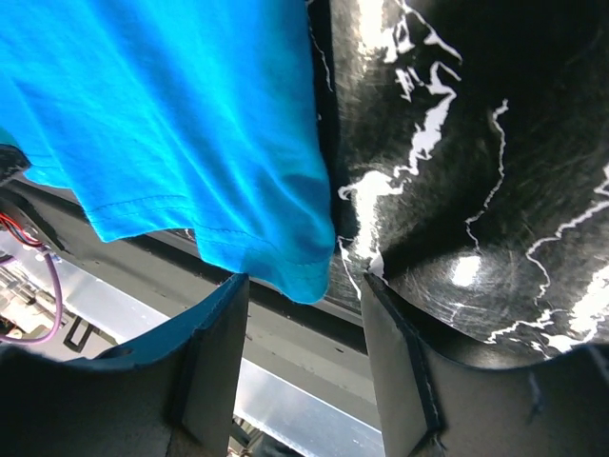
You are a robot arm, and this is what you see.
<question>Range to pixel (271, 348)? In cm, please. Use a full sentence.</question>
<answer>The distance from the camera to pixel (271, 348) is 27.1 centimetres.</answer>
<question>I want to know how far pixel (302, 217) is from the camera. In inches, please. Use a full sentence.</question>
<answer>In this image, the depth of pixel (302, 217) is roughly 4.7 inches.</answer>
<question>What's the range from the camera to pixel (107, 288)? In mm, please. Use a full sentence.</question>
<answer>The depth of pixel (107, 288) is 424 millimetres.</answer>
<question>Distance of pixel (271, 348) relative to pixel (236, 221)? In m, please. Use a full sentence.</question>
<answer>From pixel (236, 221) to pixel (271, 348) it is 0.161 metres.</answer>
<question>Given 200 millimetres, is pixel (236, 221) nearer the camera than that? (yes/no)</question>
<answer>yes</answer>
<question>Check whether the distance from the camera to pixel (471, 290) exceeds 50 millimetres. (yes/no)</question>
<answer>yes</answer>
